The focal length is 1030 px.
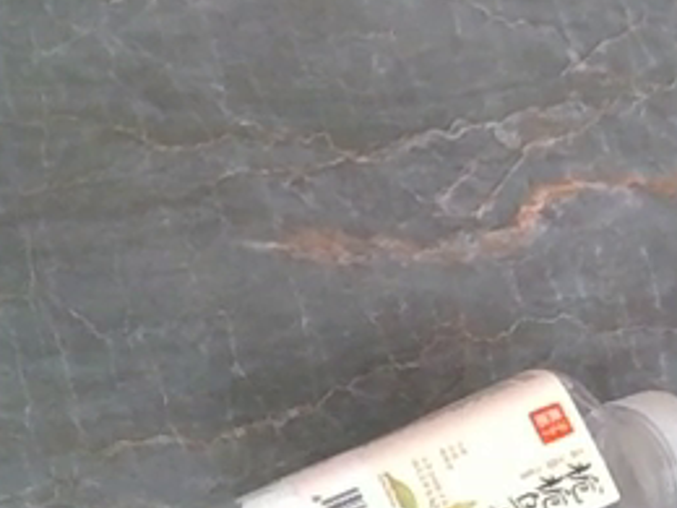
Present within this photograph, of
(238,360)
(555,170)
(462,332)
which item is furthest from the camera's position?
(555,170)

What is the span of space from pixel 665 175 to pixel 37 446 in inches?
9.13

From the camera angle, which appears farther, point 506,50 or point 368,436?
point 506,50

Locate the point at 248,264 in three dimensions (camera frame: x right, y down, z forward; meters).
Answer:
(-0.025, 0.003, 0.294)

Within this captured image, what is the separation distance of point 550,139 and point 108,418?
0.575 feet

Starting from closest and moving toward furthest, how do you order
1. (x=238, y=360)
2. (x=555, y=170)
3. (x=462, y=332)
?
1. (x=238, y=360)
2. (x=462, y=332)
3. (x=555, y=170)

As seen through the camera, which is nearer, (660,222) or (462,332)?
(462,332)

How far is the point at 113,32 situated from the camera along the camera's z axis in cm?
30.3

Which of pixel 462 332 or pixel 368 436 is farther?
pixel 462 332

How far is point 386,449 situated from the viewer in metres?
0.241

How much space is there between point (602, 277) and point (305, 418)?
117 millimetres

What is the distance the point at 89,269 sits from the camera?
27.8 centimetres

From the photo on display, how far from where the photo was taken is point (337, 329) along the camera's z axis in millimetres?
297

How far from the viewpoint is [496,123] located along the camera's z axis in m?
0.343

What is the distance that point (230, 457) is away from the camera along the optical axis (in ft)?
0.898

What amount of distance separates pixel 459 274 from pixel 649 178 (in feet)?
0.301

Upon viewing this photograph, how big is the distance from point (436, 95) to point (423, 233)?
5.0 centimetres

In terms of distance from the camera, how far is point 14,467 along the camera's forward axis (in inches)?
10.03

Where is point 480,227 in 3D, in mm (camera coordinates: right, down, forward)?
(46, -8, 327)

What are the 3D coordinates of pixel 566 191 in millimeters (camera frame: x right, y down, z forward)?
(78, -21, 344)

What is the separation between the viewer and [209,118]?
305 mm

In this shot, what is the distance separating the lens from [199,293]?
28.6 centimetres

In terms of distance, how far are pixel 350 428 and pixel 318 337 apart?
0.090ft
